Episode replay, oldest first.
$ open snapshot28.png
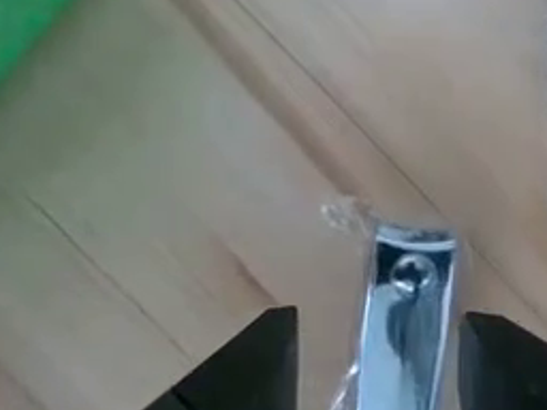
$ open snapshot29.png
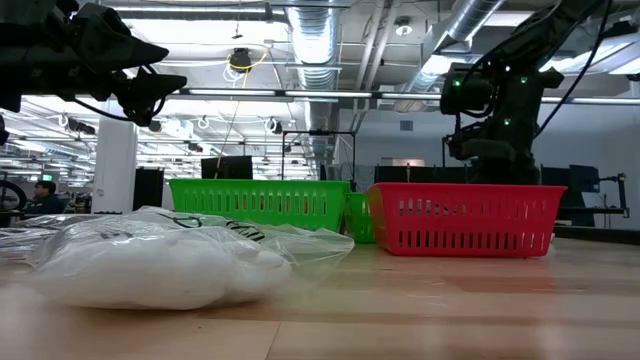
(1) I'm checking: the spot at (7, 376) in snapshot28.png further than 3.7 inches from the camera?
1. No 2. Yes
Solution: 2
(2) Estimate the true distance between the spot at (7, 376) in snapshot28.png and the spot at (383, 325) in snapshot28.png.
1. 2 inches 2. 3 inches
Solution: 2
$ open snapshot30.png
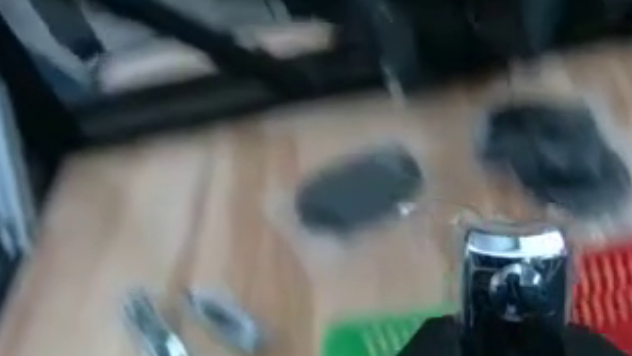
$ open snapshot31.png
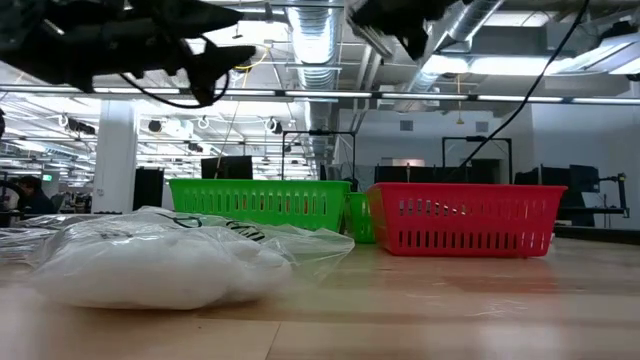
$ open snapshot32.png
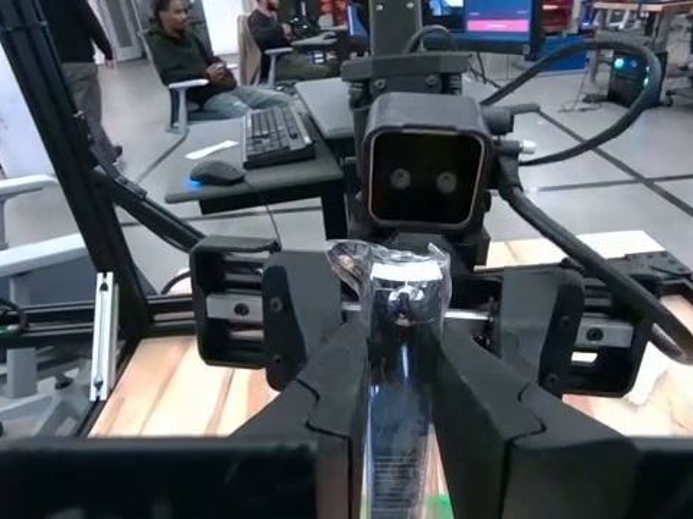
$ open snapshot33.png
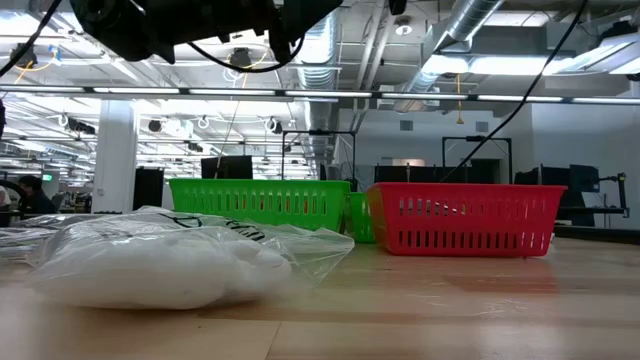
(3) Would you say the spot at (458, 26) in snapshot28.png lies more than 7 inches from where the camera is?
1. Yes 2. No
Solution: 2
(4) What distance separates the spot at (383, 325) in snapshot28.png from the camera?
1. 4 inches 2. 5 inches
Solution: 2
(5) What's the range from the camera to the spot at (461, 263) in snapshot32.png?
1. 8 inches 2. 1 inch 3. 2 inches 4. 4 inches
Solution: 1
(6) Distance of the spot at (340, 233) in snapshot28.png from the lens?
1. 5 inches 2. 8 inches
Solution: 1
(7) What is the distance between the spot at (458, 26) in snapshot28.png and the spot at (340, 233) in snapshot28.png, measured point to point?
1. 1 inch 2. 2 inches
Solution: 2
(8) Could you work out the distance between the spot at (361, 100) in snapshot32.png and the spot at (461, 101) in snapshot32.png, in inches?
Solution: 3 inches
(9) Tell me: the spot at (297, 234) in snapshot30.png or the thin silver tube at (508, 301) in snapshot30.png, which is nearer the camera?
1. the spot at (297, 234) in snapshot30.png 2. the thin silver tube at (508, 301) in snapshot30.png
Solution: 2
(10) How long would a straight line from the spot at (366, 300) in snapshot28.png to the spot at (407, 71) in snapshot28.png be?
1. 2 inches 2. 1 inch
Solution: 1
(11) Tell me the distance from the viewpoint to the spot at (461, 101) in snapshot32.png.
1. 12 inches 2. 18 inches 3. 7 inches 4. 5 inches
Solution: 3
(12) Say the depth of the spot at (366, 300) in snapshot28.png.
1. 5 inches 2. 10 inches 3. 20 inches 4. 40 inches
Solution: 1
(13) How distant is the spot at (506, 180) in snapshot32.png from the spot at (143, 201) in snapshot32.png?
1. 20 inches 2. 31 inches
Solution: 1
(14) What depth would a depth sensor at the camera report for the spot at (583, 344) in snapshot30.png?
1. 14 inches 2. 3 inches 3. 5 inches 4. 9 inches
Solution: 2
